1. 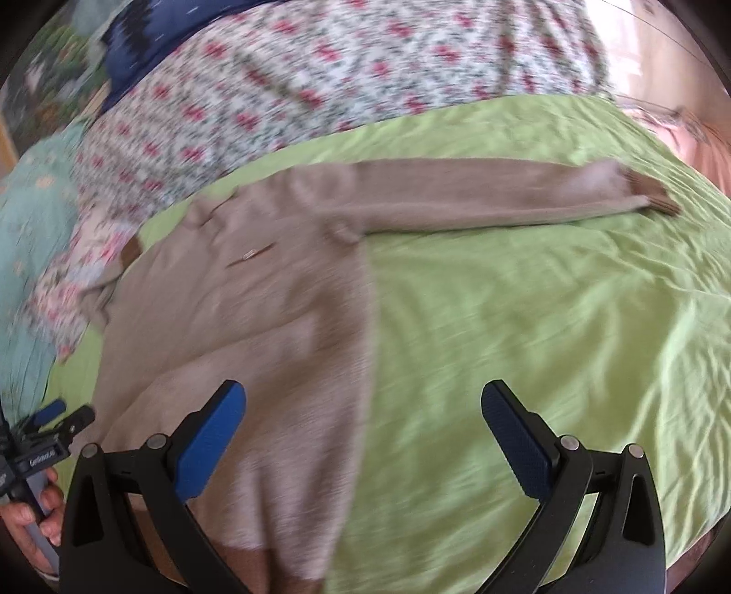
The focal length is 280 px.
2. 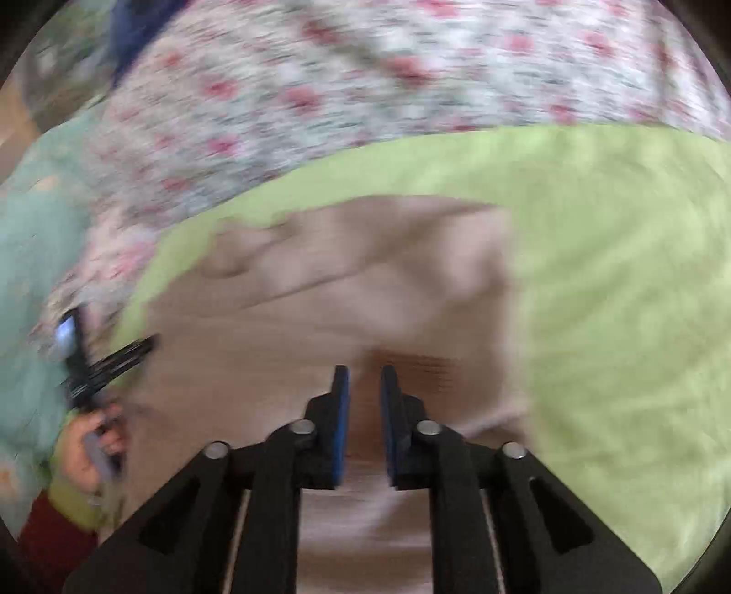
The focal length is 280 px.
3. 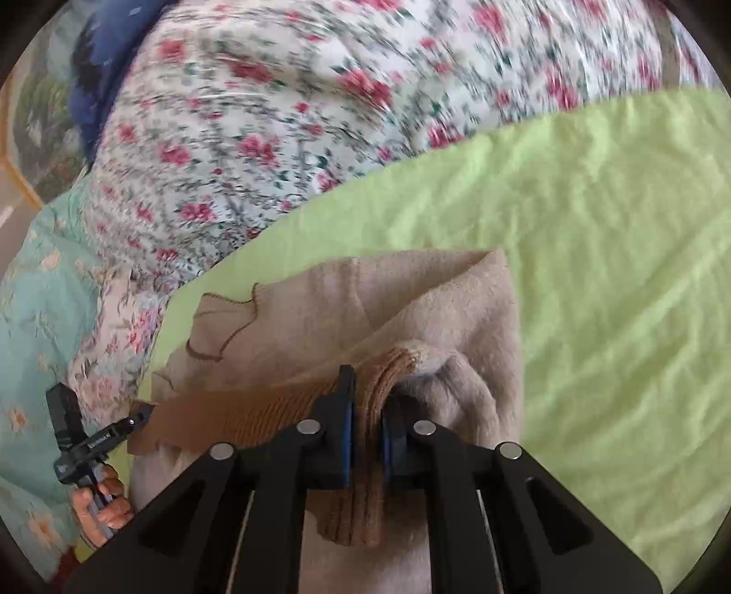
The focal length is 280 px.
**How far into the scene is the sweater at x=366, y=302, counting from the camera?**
approximately 18.1cm

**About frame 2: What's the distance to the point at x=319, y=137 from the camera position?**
approximately 32.8cm

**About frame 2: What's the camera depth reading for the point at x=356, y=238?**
approximately 23.8cm

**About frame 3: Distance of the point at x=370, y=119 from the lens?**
approximately 23.5cm

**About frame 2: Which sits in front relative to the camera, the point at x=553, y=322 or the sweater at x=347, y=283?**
the point at x=553, y=322

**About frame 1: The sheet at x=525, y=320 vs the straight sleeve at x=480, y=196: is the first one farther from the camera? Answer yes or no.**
no

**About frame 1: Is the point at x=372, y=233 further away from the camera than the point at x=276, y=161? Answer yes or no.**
no

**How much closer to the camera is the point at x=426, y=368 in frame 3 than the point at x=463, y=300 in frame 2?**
6.3cm

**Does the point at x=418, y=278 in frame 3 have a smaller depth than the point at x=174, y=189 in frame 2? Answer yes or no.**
yes

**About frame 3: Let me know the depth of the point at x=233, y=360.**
approximately 23.3cm

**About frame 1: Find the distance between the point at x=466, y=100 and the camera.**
approximately 42.5cm

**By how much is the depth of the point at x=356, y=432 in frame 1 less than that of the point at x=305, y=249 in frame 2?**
8.7cm

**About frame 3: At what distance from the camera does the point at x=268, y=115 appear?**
approximately 23.8cm

